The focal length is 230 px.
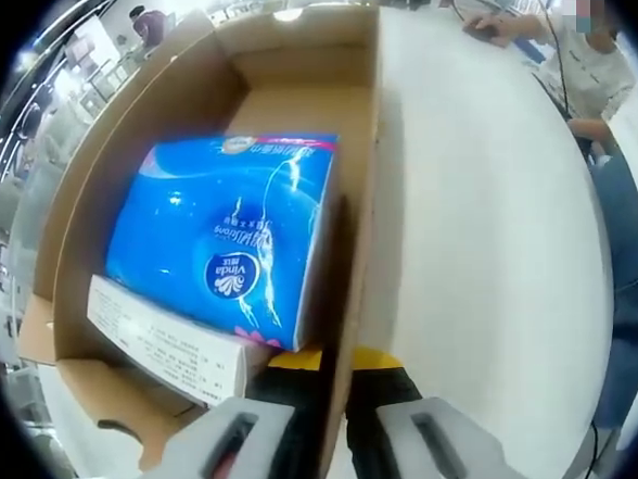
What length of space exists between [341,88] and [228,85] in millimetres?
114

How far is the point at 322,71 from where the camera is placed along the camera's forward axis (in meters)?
0.179

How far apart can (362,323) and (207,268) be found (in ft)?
0.305

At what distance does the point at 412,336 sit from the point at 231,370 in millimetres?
105

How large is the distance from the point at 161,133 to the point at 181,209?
0.308 feet

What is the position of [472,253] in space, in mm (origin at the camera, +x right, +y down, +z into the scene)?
(104, 9, 131)

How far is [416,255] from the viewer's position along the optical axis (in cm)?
13.8

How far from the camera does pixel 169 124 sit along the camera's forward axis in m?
0.134

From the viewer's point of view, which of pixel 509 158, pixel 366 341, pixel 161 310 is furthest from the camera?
pixel 509 158

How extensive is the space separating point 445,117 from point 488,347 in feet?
0.650

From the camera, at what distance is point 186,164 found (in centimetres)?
10.2

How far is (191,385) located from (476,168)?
22.9 centimetres

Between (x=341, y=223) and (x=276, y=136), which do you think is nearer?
(x=276, y=136)

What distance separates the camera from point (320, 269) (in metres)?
0.096

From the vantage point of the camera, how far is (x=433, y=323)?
0.401 ft

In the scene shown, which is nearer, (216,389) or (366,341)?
(216,389)

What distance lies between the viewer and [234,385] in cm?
6.3

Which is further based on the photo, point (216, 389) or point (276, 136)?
point (276, 136)

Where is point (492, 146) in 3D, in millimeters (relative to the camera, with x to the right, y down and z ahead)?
(160, -89, 156)

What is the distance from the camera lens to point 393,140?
0.169 m

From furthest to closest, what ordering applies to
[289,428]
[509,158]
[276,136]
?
[509,158] → [276,136] → [289,428]

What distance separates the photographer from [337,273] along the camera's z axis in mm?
135

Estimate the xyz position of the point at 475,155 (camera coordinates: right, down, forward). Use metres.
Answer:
(0.134, -0.074, 0.155)
